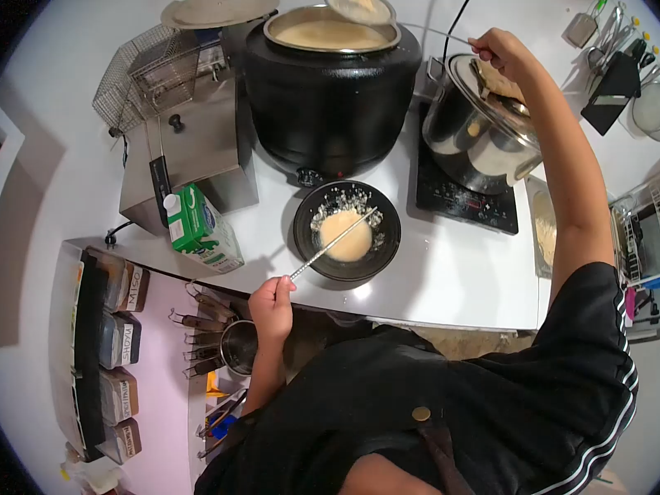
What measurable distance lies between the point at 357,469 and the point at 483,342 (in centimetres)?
145.5

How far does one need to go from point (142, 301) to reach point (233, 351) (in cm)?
26.5

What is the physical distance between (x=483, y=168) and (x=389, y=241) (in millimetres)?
292

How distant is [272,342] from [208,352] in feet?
0.83

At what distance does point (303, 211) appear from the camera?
459 millimetres

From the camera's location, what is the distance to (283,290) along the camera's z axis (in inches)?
14.27

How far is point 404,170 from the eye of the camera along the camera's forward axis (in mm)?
568

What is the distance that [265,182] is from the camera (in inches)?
21.60

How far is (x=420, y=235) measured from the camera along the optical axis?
1.791ft

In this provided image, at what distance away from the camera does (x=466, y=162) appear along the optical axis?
49.9 cm

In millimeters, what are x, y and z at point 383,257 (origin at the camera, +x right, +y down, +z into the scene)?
(97, 19, 454)

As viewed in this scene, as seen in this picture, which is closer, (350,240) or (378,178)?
(350,240)

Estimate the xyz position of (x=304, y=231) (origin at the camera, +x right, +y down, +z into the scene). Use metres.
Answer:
(-0.046, -0.028, 0.460)

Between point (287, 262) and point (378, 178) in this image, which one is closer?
point (287, 262)

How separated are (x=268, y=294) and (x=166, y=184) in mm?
260

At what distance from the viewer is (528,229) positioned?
21.02 inches

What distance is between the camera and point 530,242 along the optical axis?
51.9 cm

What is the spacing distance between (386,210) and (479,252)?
0.26 meters

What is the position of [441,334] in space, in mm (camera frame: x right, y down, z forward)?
(609, 486, 1243)

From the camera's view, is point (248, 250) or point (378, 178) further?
point (378, 178)

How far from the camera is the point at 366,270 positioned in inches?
17.95
